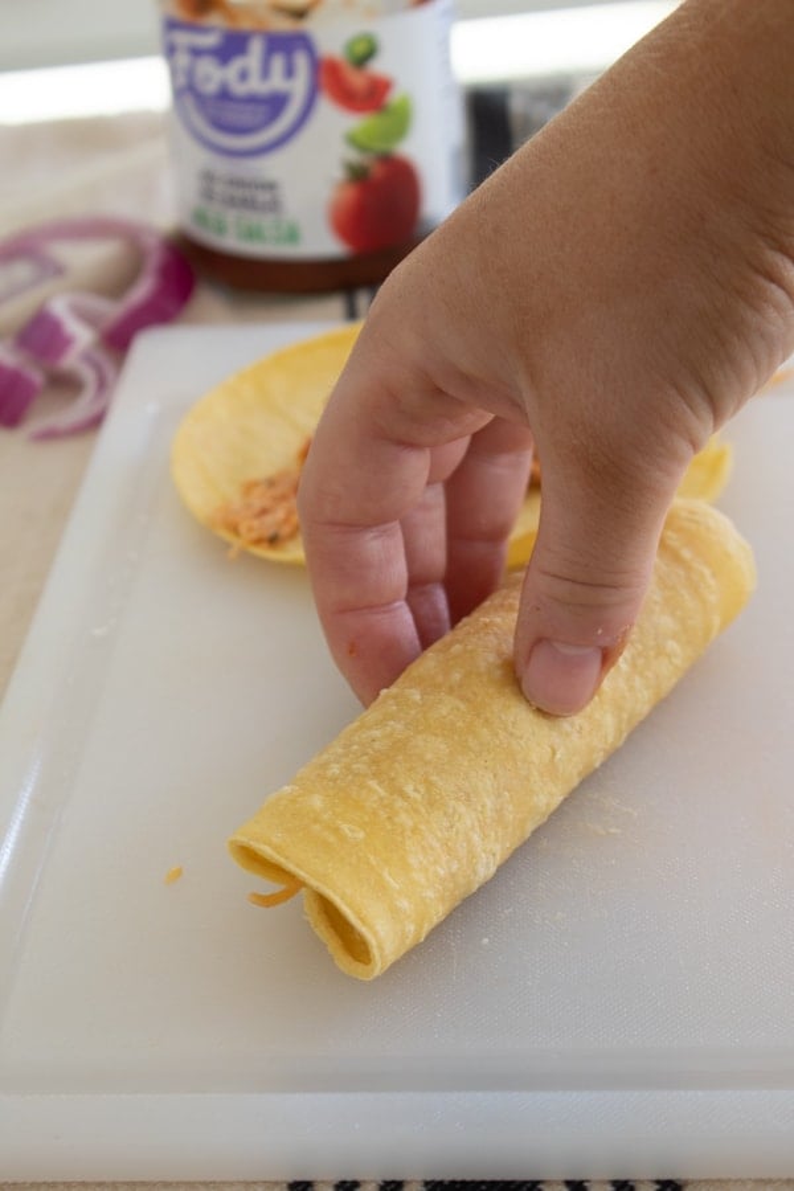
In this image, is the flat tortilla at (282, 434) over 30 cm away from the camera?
Yes.

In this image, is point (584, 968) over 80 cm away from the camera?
No.

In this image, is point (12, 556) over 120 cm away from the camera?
No.

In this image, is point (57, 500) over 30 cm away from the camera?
Yes.

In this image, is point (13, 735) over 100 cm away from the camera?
No.

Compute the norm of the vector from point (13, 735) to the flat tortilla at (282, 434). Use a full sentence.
The distance separating point (13, 735) and the flat tortilla at (282, 434) is roughly 13.2 cm.

